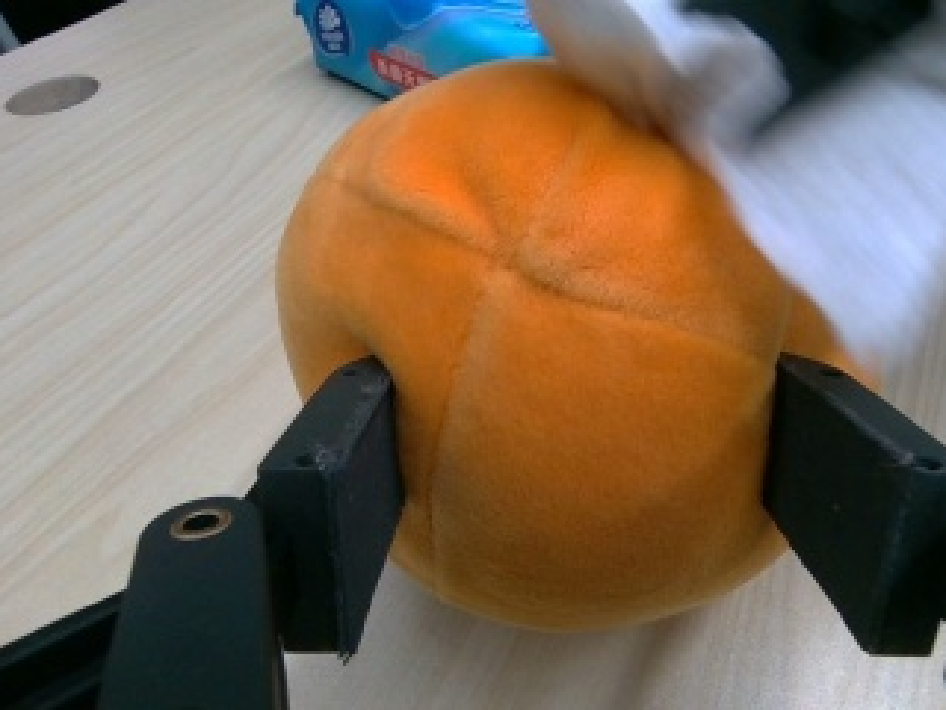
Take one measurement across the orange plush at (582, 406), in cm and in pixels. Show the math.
Actual span ≈ 9.0 cm
Opposite edges: (357, 124), (727, 586)
Span in pixels = √((727 - 357)² + (586 - 124)²) = 592 px
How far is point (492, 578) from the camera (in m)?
0.09
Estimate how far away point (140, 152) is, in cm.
32.1
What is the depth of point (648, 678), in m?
0.15
